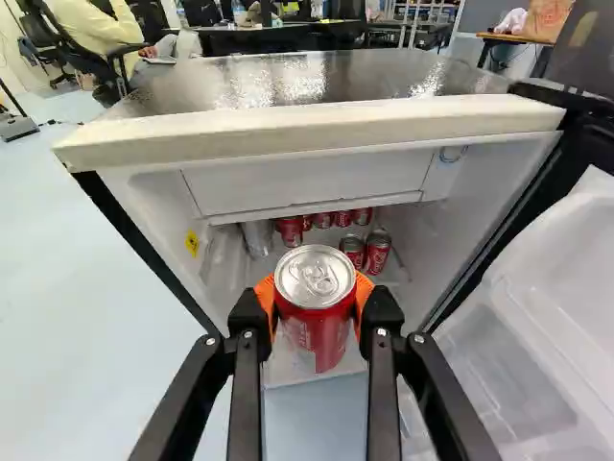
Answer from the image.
**Question:** Find the distance between the drink can located at <315, 312> and the camera.
A. 3.6 inches B. 5.7 inches C. 2.3 inches
**Answer:** B. 5.7 inches

**Question:** The point at <216, 38> — depth?
A. 144.6 inches B. 54.4 inches C. 88.7 inches
**Answer:** B. 54.4 inches

**Question:** Which one is farther, camera-wise: the point at <350, 422> or the point at <417, 35>?
A. the point at <350, 422> B. the point at <417, 35>
**Answer:** B. the point at <417, 35>

